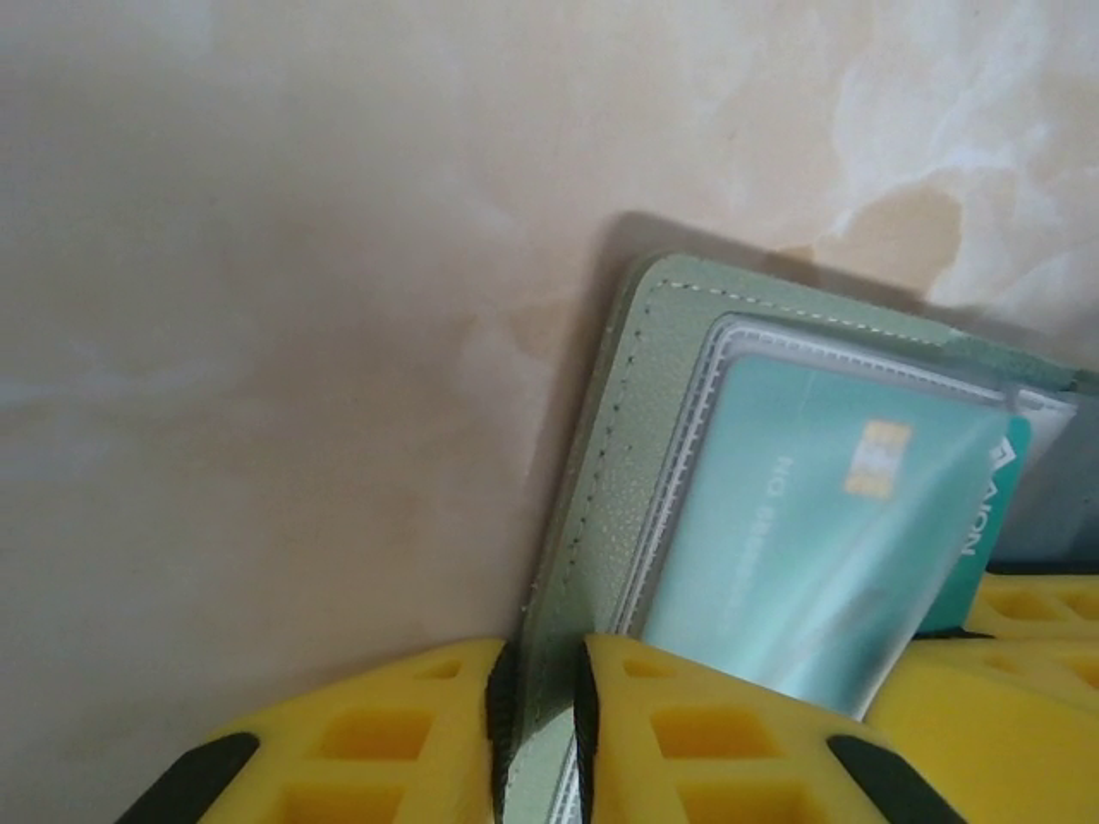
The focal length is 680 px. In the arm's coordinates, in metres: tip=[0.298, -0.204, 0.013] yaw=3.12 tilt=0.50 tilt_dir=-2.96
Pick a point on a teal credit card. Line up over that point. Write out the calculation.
Teal credit card: at (833, 490)
Where the gripper would land: (543, 664)
Offset right in the image ~ 0.039 m
Offset up in the image ~ 0.023 m
Image right, in the arm's axes = (cos(yaw), sin(yaw)) = (cos(3.12), sin(3.12)) = (-1.000, 0.022)
Image up, in the arm's axes = (-sin(yaw), cos(yaw)) = (-0.022, -1.000)
Move = offset right * image right + offset up * image up = 0.039 * (-1.000, 0.022) + 0.023 * (-0.022, -1.000) = (-0.040, -0.022) m
Goal = tip + move = (0.298, -0.204) + (-0.040, -0.022) = (0.258, -0.226) m
Length of the move = sqrt((-0.040)**2 + (-0.022)**2) = 0.046 m
Already lined up (within 0.02 m)? 0.046 >= 0.02, so no
